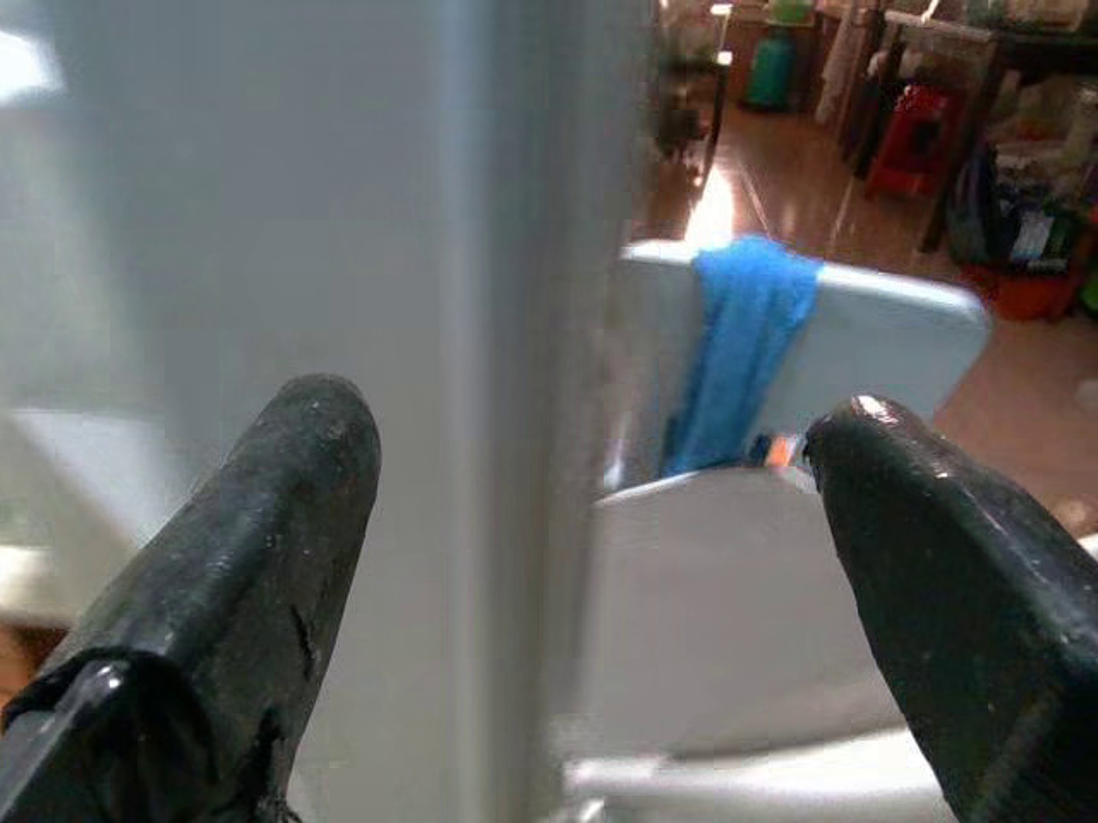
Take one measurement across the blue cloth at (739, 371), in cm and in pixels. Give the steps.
Physical span ≈ 23.7 cm
Edges: (726, 464), (760, 237)
Span in the image = sqrt((760 - 726)^2 + (464 - 237)^2) = 230 px
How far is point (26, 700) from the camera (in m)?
0.054
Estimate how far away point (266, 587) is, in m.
0.062
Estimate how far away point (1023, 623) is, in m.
0.061
